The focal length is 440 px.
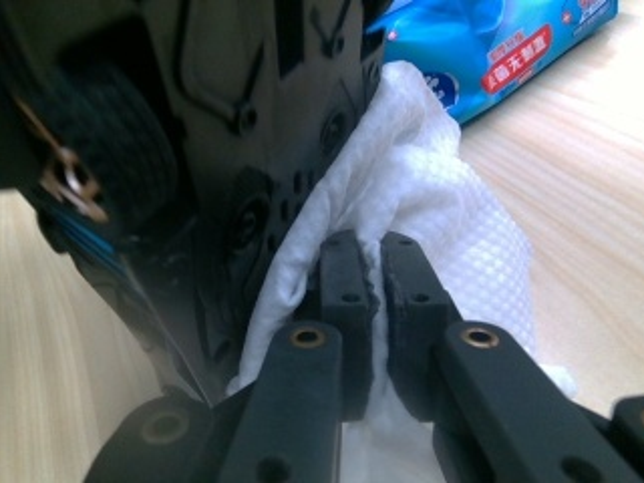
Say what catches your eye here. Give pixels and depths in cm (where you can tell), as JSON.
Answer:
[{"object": "white wipe", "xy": [415, 192], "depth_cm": 12.0}, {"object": "wheel", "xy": [111, 141]}]

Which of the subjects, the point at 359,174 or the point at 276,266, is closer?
the point at 276,266

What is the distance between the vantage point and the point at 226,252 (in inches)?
3.72

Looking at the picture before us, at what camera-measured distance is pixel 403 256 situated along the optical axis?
94 mm

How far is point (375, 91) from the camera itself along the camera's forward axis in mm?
121

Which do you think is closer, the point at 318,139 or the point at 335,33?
the point at 335,33

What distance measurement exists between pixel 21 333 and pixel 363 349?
0.842ft

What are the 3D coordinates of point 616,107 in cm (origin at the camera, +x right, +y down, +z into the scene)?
(16.2, -7.4, 23.6)

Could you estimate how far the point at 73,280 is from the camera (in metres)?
0.271

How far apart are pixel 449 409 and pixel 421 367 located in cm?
1.0

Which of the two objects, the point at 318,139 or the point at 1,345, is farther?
the point at 1,345

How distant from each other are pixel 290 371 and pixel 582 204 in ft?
0.633

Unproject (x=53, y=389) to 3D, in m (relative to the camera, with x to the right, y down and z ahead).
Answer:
(-0.137, 0.075, 0.222)

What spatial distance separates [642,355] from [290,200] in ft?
0.481

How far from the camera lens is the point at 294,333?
71mm

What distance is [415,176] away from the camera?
4.81 inches

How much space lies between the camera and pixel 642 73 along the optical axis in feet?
0.809

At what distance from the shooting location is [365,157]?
0.377ft
